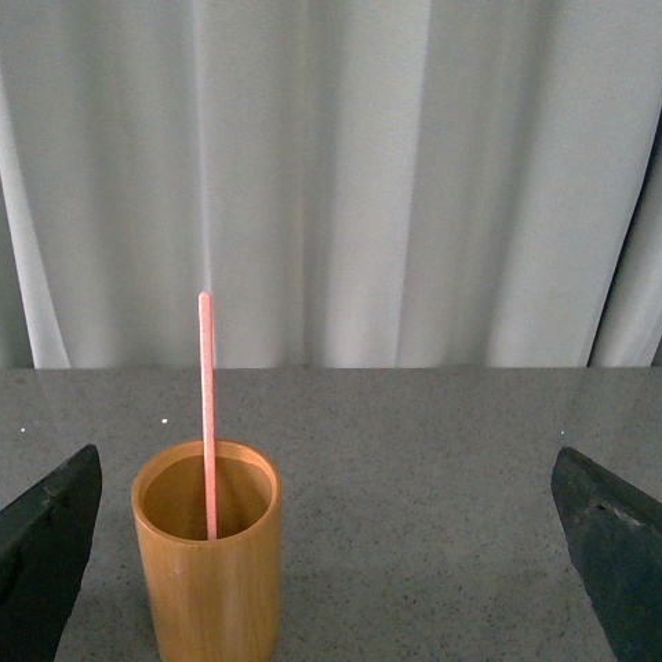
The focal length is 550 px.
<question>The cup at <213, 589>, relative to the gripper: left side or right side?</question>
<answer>left</answer>
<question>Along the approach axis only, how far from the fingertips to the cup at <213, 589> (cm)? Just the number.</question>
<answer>10.3</answer>
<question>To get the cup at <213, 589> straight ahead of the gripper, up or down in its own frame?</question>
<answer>down</answer>
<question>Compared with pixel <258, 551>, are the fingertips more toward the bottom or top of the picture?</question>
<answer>top</answer>
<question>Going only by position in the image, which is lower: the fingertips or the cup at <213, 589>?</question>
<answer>the cup at <213, 589></answer>
